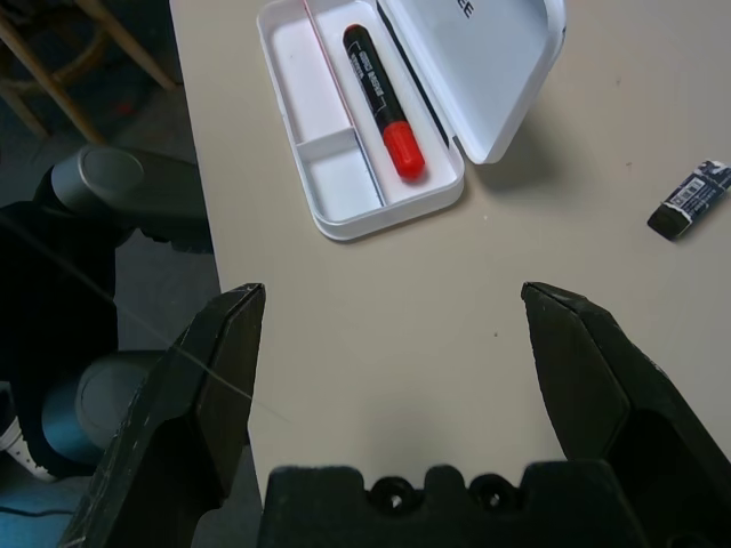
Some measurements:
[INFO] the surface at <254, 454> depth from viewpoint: 20.4 cm
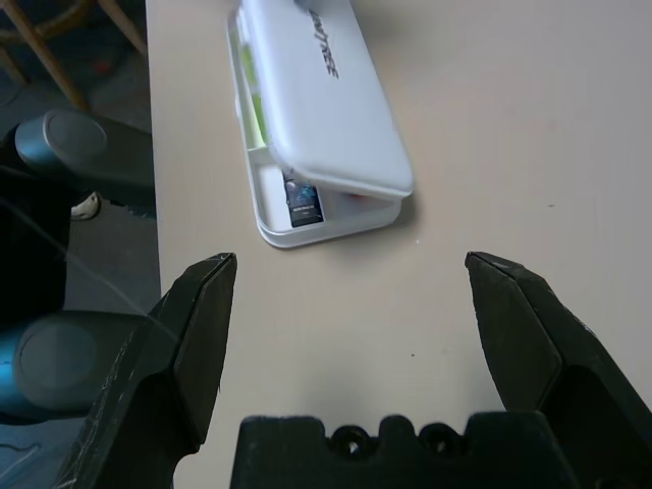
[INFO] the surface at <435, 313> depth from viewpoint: 20.9 cm
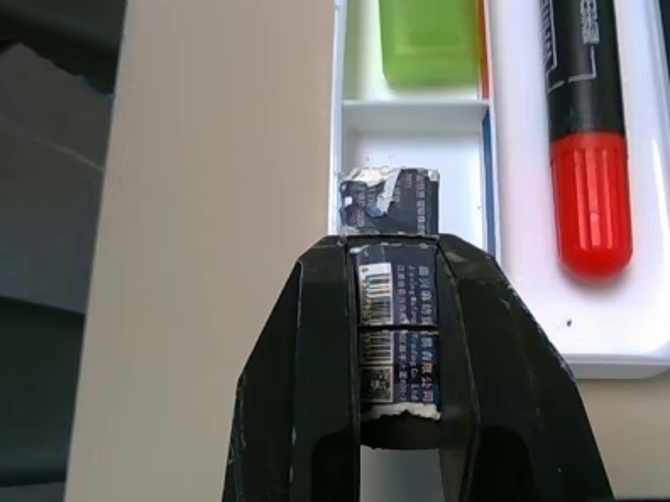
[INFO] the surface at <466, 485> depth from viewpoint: 8.6 cm
